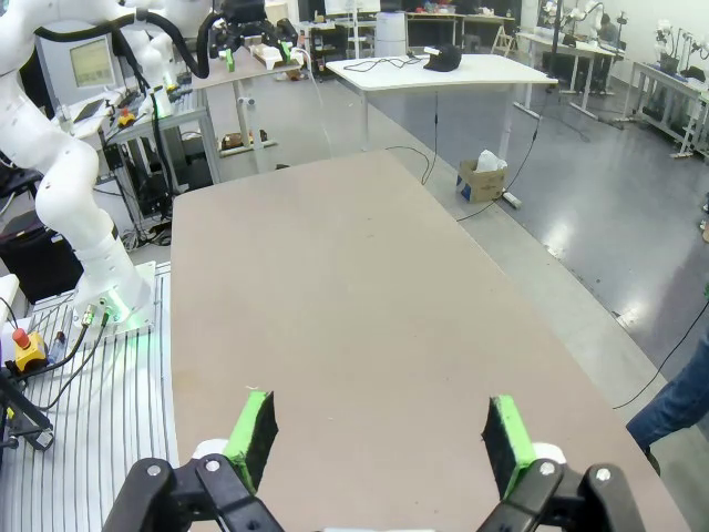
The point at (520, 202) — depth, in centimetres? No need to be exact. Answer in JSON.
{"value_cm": 247}
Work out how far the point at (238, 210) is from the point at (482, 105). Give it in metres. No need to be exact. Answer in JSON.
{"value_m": 3.90}
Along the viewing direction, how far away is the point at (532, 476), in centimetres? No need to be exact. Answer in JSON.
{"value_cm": 8}
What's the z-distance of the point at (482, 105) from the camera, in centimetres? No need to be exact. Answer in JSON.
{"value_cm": 395}
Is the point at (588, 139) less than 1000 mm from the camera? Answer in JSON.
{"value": false}
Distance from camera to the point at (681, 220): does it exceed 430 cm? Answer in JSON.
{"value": false}
